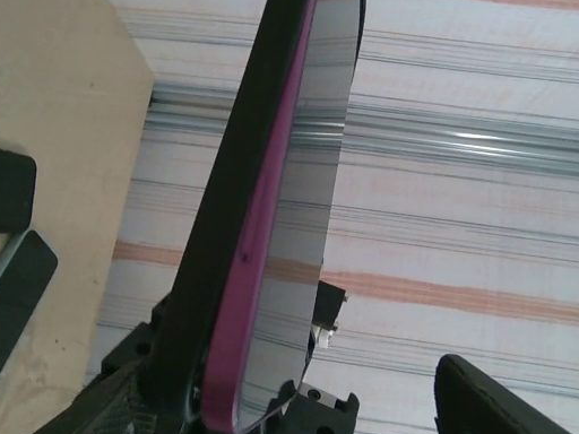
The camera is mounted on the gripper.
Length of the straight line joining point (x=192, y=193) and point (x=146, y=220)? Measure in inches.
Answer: 3.4 in.
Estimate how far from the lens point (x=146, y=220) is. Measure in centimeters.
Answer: 71.6 cm.
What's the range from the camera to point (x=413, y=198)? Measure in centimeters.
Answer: 71.0 cm.
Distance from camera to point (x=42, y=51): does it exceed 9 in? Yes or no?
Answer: Yes.
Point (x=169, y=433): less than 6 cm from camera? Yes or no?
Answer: No.
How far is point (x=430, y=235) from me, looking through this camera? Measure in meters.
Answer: 0.695 m.
